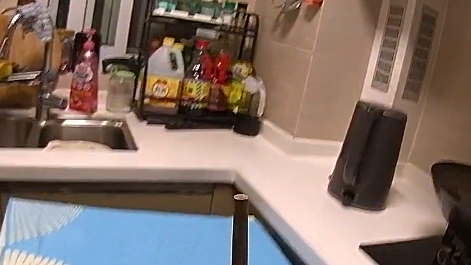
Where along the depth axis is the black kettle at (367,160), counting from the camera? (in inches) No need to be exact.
About 33 in
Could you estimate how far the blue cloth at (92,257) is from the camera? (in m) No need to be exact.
About 0.60 m
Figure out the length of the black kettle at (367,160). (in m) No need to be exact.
About 0.24 m
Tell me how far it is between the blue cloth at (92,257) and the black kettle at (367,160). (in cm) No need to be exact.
About 61 cm
